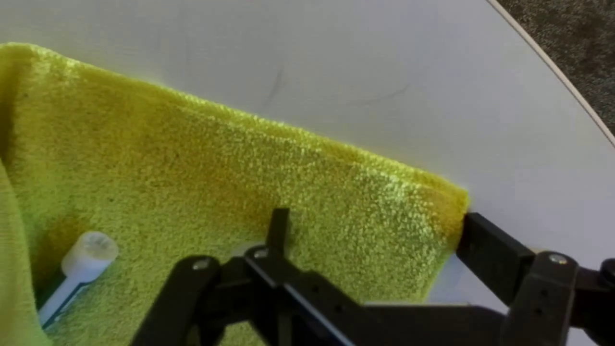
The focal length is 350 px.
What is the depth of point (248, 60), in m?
0.154
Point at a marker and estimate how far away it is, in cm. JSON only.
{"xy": [88, 259], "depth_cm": 16.4}
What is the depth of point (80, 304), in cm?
18.8
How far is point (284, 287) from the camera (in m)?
0.093
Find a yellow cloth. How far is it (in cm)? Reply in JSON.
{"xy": [202, 182], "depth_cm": 16.5}
